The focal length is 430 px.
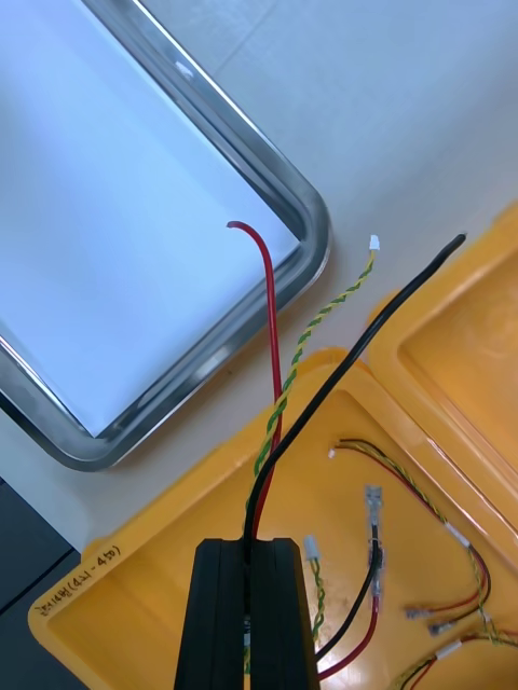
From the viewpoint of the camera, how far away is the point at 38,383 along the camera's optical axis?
1.056 feet

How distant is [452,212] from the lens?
0.847ft

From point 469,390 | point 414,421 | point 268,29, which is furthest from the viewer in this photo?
point 469,390

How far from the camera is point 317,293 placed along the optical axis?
0.281 m

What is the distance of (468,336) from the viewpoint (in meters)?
0.272

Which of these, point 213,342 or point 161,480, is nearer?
point 213,342

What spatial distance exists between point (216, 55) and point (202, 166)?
6.5 cm

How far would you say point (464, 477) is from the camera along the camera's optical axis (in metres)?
0.229

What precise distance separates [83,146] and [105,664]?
37.6 cm

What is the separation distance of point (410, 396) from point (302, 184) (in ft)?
0.425

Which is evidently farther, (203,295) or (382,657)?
(382,657)

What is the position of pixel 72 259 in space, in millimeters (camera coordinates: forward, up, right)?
(298, 60, -124)

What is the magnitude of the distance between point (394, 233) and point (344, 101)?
0.275 ft

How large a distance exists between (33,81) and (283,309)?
0.724ft

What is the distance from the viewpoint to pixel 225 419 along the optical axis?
12.32 inches

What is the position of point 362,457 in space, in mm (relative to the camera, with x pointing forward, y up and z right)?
(302, -80, 80)

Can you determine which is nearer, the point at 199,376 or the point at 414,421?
the point at 414,421

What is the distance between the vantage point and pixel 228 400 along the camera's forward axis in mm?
309

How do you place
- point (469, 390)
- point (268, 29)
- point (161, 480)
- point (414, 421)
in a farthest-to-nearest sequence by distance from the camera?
point (161, 480)
point (469, 390)
point (268, 29)
point (414, 421)

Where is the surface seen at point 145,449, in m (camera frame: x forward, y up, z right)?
(0.328, -0.081, -0.081)

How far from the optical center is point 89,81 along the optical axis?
26.9cm

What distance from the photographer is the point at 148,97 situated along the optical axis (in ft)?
0.871

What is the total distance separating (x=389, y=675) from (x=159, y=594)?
0.199m
